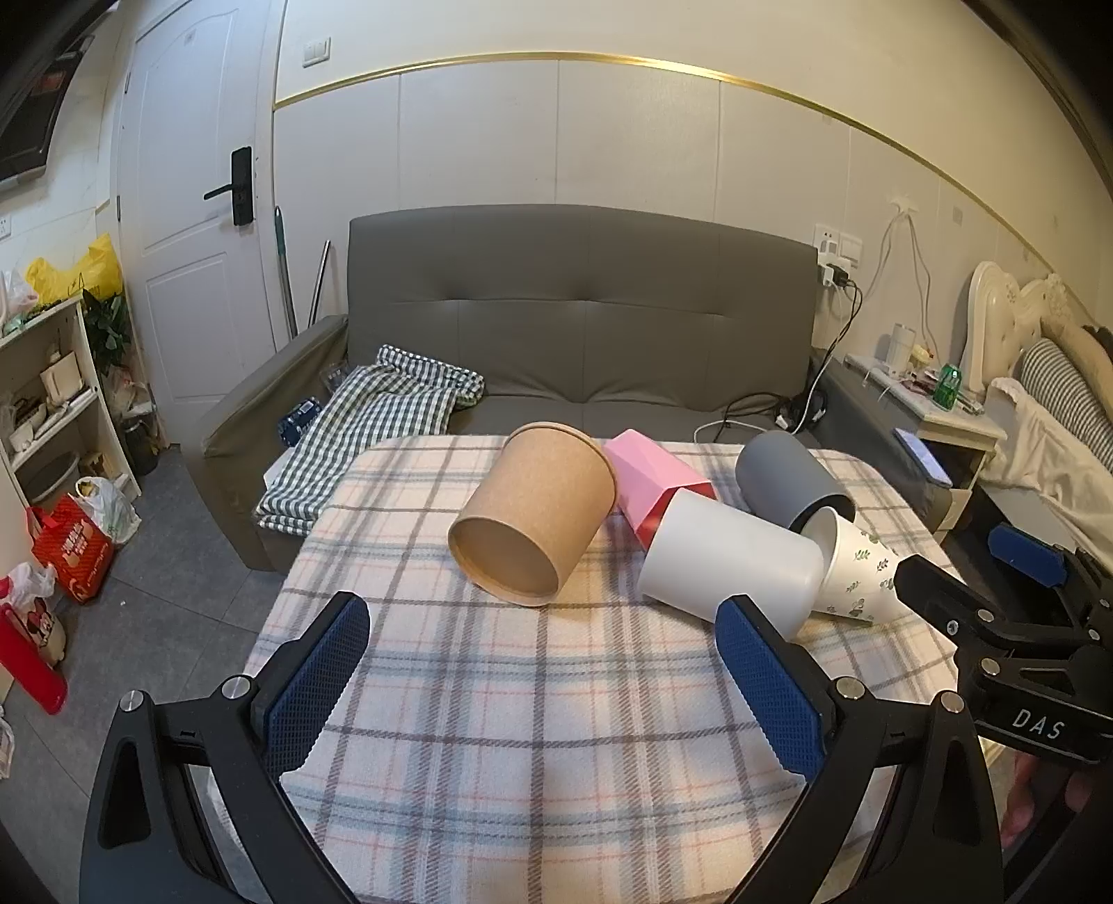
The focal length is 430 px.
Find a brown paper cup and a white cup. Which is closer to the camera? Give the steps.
Brown paper cup: pixel (542, 500), depth ≈ 23.5 cm
White cup: pixel (855, 588), depth ≈ 20.9 cm
Compare the depths: 20.9 < 23.5
Answer: white cup
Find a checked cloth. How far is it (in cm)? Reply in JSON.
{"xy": [570, 752], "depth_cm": 18.0}
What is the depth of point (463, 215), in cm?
82.2
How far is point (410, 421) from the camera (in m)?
0.75
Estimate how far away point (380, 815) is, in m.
0.14
